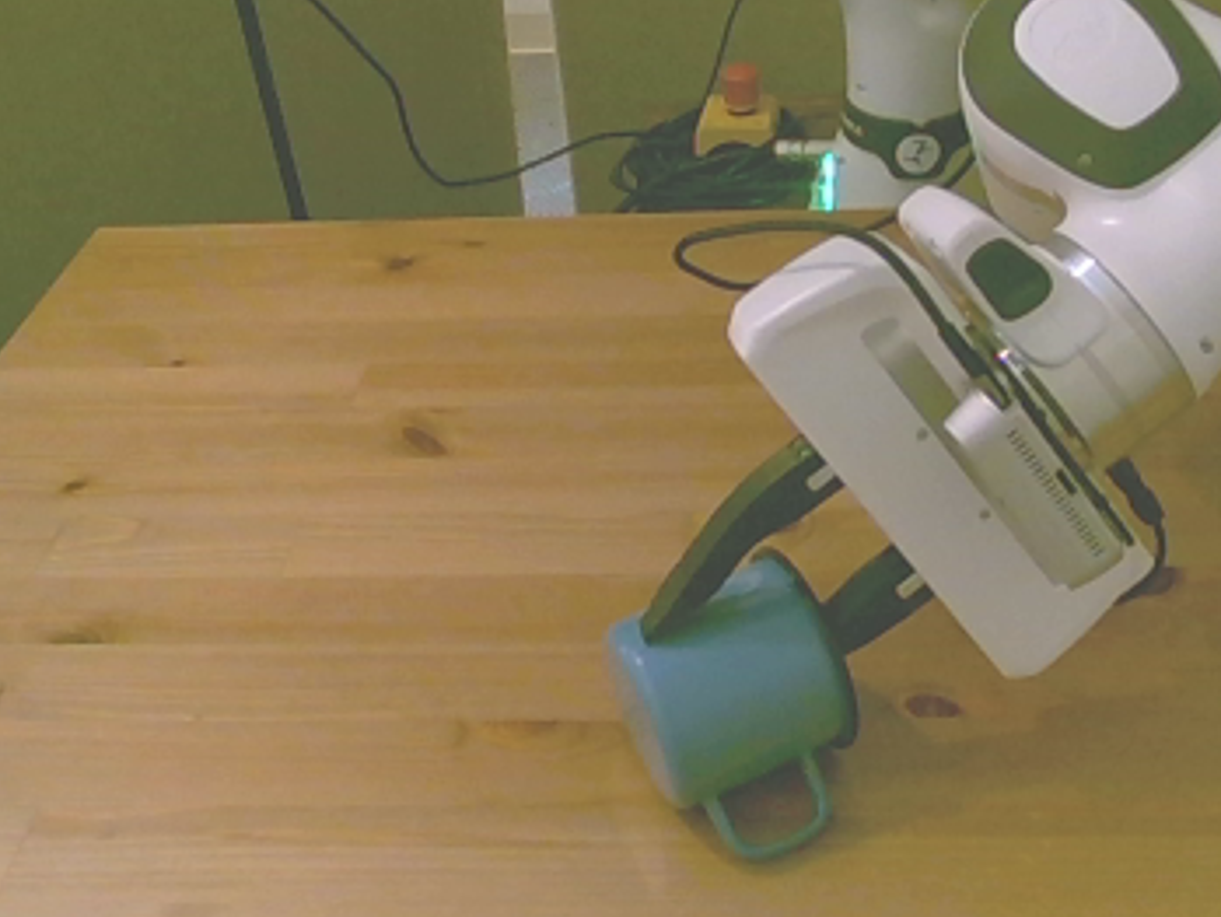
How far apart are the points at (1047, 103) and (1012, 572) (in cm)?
18.4
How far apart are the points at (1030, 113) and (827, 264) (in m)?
0.101
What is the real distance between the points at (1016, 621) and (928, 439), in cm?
9.0
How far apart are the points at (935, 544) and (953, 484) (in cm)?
2.5
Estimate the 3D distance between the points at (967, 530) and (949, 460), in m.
0.031
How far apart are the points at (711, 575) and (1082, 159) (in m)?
0.212
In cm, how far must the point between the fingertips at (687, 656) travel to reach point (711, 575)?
4.2
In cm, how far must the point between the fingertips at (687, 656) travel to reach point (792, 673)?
4.2
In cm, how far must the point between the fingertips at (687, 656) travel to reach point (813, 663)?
5.0
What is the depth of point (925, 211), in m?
0.511
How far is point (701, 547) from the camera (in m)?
0.540
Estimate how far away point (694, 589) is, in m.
0.532
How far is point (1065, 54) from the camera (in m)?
0.525
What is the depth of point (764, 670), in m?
0.548
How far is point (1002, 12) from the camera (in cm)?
54.3
